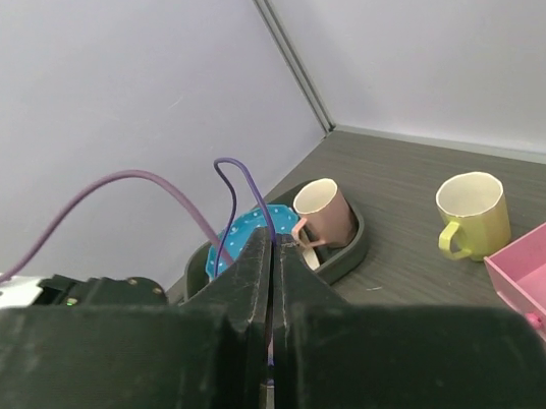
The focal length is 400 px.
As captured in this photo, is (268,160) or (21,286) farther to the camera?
(268,160)

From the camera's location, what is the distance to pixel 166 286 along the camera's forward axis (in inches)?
38.84

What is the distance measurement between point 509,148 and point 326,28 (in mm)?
438

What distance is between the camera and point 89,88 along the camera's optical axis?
2.565ft

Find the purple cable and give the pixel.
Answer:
(251, 184)

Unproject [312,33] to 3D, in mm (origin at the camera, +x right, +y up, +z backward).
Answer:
(89, 387, -883)

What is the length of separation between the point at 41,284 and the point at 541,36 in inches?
26.82

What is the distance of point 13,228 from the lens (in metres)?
0.78

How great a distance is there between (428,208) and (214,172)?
20.03 inches

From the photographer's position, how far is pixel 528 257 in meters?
0.50

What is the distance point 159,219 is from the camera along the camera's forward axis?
3.057 feet

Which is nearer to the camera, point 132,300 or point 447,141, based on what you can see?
point 132,300

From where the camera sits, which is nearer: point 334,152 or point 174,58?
point 174,58

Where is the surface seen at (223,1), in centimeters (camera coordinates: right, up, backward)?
(-11.0, 45.3, -87.2)

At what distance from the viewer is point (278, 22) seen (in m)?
0.94

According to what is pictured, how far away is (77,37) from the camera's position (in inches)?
29.45

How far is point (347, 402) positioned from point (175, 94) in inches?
35.74

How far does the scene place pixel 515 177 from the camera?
2.091 ft
